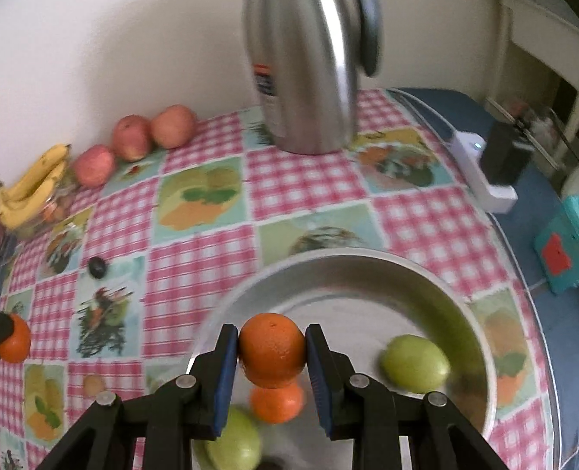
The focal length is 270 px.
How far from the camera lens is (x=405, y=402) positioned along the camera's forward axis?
6.9 centimetres

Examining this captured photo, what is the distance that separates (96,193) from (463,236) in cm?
52.3

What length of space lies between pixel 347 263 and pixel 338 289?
0.024 m

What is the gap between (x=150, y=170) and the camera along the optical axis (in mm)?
352

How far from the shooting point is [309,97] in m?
0.259

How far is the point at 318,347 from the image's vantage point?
3.81 inches

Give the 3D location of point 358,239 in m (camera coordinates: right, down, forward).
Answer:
(0.065, 0.003, 0.243)

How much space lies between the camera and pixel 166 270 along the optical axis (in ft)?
0.821

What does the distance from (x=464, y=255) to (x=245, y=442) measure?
0.248m

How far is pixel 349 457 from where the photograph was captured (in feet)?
0.459

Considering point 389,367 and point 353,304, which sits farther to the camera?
point 353,304

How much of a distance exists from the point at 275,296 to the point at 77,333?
9.59 inches

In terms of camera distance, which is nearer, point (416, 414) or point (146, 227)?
point (416, 414)

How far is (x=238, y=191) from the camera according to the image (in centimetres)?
29.4

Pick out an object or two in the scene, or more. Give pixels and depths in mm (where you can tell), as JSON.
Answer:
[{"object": "teal box", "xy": [572, 244]}, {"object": "small tan fruit", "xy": [94, 384], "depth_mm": 168}, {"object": "metal bowl", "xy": [453, 320], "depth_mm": 168}, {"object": "steel thermos jug", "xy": [304, 58], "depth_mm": 225}]

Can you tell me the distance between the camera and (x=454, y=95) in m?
0.400

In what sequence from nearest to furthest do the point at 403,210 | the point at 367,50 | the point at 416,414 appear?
1. the point at 416,414
2. the point at 367,50
3. the point at 403,210

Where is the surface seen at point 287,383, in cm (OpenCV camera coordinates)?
(0.0, 6.9, 11.0)
